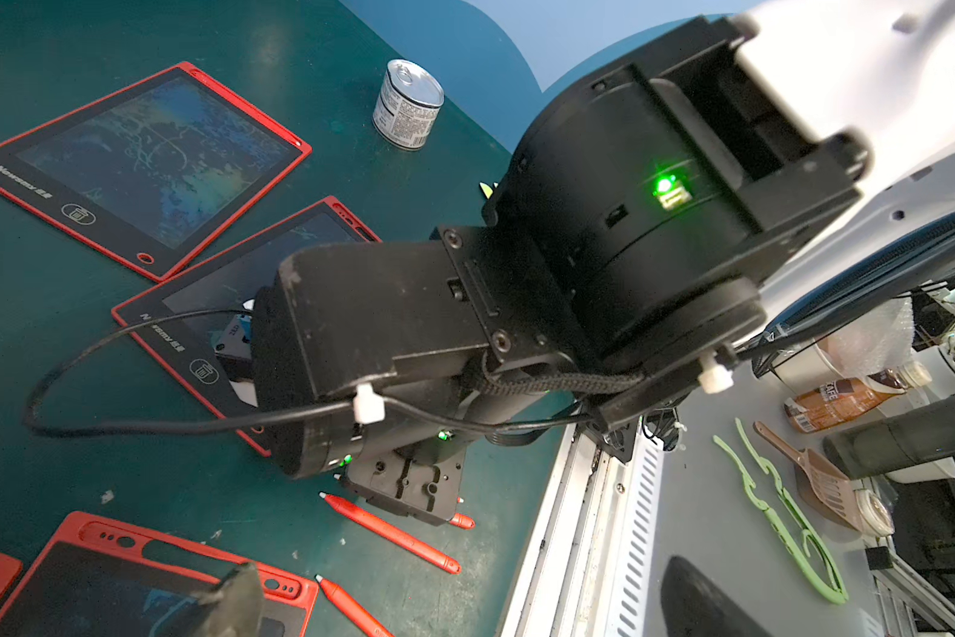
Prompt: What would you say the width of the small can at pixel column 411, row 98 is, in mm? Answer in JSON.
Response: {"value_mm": 70}

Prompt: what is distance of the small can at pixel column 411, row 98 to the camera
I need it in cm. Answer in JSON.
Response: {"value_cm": 46.5}

